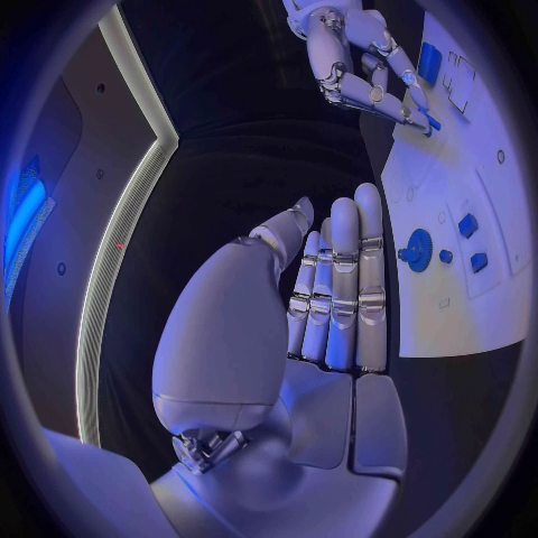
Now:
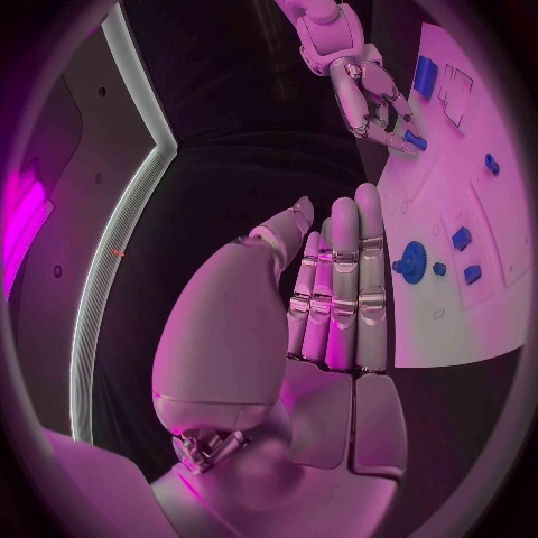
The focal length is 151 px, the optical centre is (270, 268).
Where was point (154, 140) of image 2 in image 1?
[155, 133]
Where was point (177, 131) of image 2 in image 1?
[178, 123]
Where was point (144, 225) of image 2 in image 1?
[146, 219]
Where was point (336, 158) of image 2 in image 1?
[340, 147]
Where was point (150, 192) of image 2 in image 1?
[152, 185]
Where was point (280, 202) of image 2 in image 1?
[283, 191]
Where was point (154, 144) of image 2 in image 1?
[155, 137]
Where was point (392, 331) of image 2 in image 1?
[397, 321]
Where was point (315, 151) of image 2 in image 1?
[318, 140]
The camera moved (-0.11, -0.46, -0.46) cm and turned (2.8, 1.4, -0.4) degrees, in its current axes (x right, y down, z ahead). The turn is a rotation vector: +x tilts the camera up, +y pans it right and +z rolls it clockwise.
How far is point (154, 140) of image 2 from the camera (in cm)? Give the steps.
In image 1: (155, 133)
Lens distortion: too large to triangulate
Depth ≈ 105.3 cm
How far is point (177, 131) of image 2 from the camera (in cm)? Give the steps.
In image 1: (178, 123)
Lens distortion: too large to triangulate
Depth ≈ 122.0 cm
